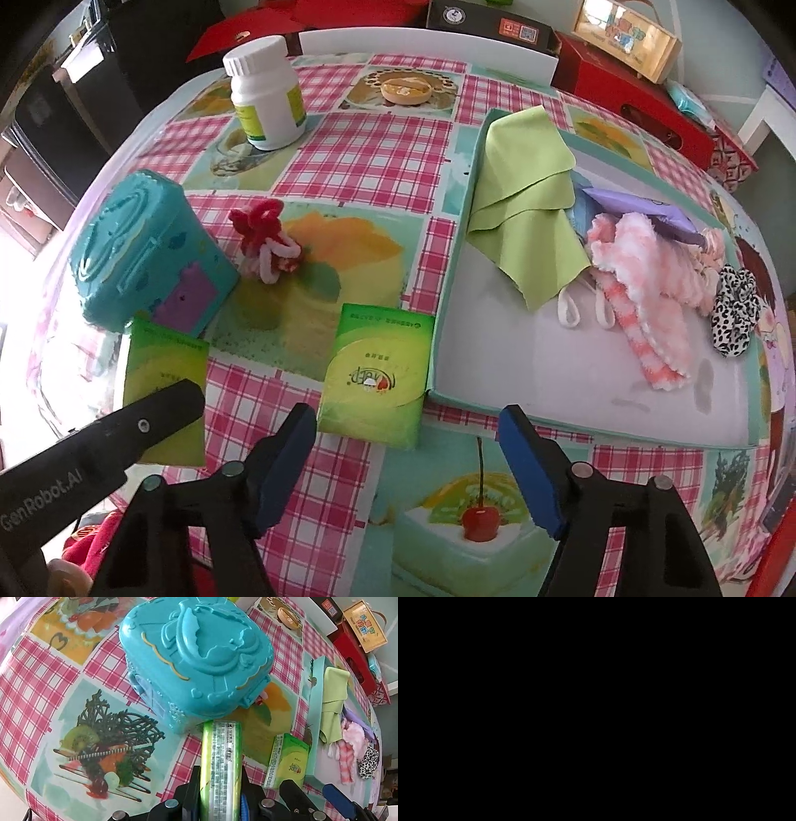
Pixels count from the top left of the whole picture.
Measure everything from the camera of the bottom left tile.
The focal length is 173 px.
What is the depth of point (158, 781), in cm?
13.2
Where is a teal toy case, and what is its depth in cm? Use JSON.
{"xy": [195, 655], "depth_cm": 7.1}
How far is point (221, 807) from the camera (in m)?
0.086
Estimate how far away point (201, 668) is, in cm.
7.3
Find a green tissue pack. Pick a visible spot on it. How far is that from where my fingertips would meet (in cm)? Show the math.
Where the fingertips would meet: at (216, 771), depth ≈ 13.1 cm
Green tissue pack: at (221, 759), depth ≈ 9.1 cm
Forward = object depth - fingertip depth = 9.1 - 13.1 = -4.0 cm
Right of the fingertips ≈ 0.2 cm
Down from the fingertips ≈ -1.8 cm
Total distance = √(forward² + right² + down²) = √((-4.0)² + 0.2² + (-1.8)²) = 4.4 cm
